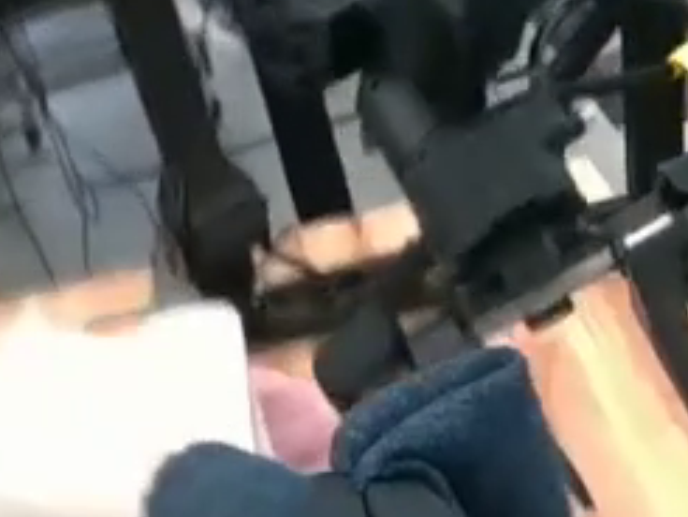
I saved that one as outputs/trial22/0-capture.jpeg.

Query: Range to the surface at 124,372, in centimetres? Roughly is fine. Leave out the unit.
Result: 47
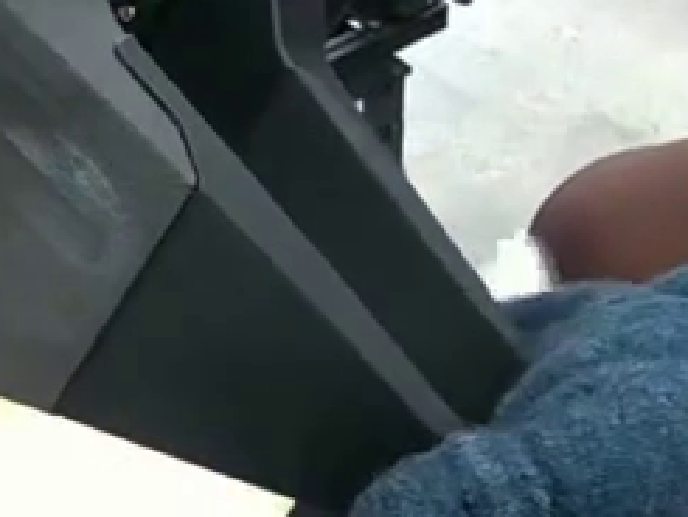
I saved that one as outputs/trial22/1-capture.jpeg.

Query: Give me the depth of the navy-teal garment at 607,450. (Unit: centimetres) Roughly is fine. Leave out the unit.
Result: 8
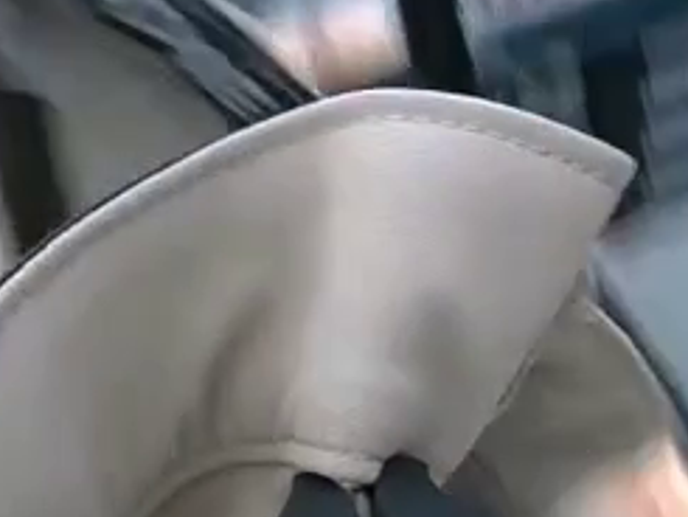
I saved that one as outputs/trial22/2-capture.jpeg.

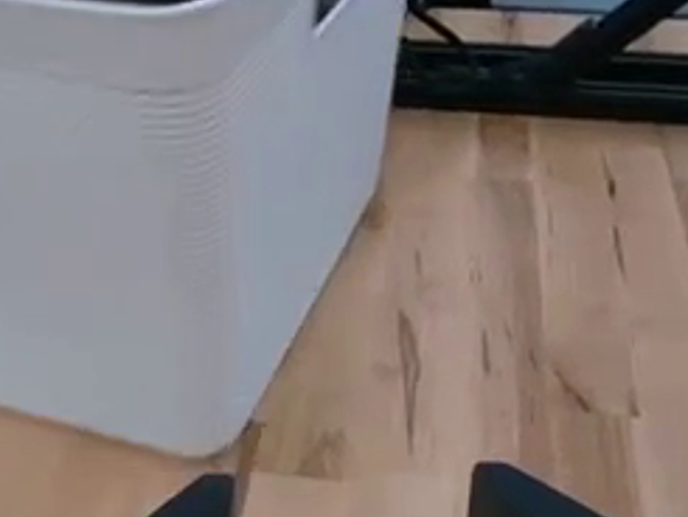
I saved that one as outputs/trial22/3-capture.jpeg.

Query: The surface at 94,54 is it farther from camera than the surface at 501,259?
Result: No.
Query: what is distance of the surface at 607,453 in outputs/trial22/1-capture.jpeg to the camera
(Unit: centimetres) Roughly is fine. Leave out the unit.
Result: 8
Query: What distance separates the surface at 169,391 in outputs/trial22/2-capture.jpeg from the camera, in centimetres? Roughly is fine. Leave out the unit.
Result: 12
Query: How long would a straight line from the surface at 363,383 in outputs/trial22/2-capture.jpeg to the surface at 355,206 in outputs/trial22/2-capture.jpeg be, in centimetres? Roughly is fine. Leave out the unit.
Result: 2
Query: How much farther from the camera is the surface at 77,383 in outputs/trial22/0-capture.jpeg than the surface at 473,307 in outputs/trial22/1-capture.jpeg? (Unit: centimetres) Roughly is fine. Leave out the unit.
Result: 35
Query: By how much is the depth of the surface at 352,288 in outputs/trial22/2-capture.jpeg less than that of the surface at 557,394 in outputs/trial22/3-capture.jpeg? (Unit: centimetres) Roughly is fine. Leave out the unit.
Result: 34
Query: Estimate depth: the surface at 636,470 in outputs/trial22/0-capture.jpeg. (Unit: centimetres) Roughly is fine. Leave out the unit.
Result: 60
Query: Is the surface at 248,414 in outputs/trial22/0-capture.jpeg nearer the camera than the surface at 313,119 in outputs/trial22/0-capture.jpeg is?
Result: Yes.
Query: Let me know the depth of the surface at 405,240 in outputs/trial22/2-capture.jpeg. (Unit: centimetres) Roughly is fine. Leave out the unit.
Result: 12
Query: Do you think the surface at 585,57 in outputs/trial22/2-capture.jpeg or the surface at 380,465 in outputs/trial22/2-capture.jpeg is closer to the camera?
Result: surface at 380,465 in outputs/trial22/2-capture.jpeg
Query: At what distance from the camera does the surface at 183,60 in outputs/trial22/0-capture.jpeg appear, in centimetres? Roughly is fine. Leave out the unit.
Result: 65
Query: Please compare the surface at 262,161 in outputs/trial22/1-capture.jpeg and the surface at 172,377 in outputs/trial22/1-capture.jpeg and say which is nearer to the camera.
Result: surface at 172,377 in outputs/trial22/1-capture.jpeg
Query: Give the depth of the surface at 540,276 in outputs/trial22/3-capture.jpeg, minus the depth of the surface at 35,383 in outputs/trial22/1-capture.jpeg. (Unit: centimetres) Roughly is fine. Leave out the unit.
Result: 43
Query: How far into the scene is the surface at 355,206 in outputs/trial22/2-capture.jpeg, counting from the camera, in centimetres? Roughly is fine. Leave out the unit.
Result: 12
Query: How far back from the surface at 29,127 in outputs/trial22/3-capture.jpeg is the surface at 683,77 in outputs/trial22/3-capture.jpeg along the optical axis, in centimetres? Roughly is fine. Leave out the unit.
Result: 39
